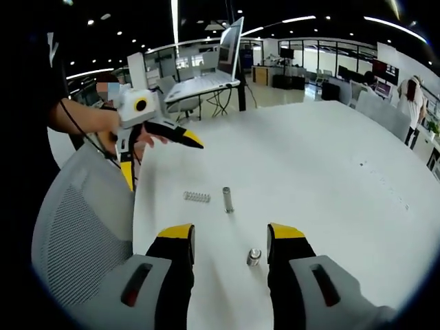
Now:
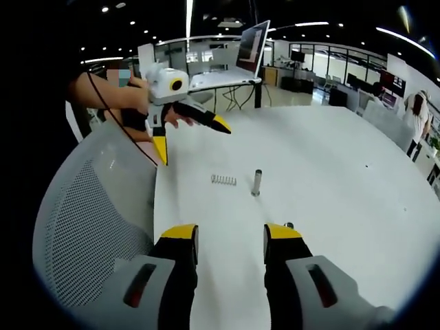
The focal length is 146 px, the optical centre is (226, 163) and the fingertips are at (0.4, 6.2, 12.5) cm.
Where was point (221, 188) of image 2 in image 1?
[194, 205]
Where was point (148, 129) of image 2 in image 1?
[117, 154]
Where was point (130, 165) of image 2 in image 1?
[111, 184]
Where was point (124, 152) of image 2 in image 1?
[103, 173]
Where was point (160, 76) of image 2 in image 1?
[125, 98]
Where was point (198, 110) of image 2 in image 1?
[168, 127]
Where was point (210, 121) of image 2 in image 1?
[181, 137]
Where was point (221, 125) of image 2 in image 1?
[192, 140]
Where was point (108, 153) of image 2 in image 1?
[90, 174]
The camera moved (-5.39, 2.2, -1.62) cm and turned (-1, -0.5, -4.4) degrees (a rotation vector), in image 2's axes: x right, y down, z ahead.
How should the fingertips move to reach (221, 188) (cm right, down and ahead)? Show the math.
Same point in image 1: (194, 205)
Lens distortion: small
Without the rotation = (194, 205) rotated by (1, 0.5, 4.4) degrees = (192, 200)
Shift in x = 192 − 221 = -29 px
Pixels from centre = 192 − 226 = -34 px
Depth = (focal length × move right − pixels from centre × move ahead) / shift = (146 × (-5.39) − (-34) × (-1.62)) / (-29) = (-786.94 − 55.08) / (-29) = -842.02 / (-29) = 29.0 cm
Right of the camera = (x − centre x) × depth / focal length = (221 − 226) × 29.0 / 146 = -1.0 cm
Down from the camera = (y − centre y) × depth / focal length = (188 − 163) × 29.0 / 146 = 5.0 cm
From the fingertips = (right, down, depth) − fingertips = (-1.0, 5.0, 29.0) − (0.4, 6.2, 12.5) = (-1.4, -1.2, 16.5) cm
Between the fingers? no
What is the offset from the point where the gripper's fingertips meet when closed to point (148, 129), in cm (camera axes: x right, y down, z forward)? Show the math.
Same point in image 1: (117, 154)
Lens distortion: too large to triangulate
Estimated depth ≈ 21.4 cm
Right of the camera ≈ -12.8 cm
Down from the camera ≈ -5.6 cm
From the fingertips = (right, down, depth) − fingertips = (-12.8, -5.6, 21.4) − (0.4, 6.2, 12.5) = (-13.2, -11.8, 8.9) cm
Between the fingers? no
